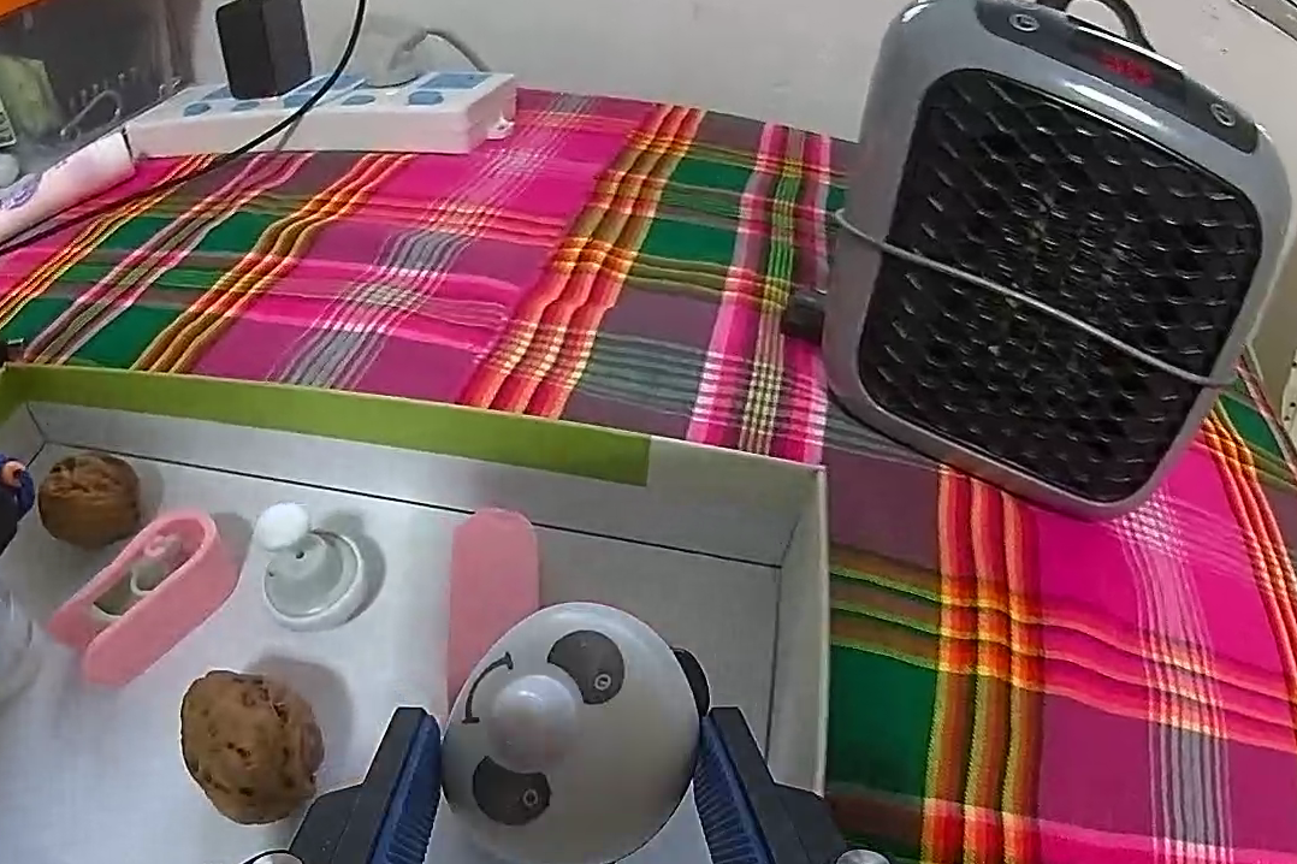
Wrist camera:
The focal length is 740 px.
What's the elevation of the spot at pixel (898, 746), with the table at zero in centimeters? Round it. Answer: 0 centimeters
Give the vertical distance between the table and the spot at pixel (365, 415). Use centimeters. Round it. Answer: 3 centimeters
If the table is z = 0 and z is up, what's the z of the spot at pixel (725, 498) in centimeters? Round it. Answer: 2 centimeters
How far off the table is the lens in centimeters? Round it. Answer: 14 centimeters
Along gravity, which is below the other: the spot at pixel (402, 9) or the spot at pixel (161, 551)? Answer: the spot at pixel (161, 551)
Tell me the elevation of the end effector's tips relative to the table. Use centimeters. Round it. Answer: 2 centimeters
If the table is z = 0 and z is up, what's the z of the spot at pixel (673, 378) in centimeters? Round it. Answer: 0 centimeters
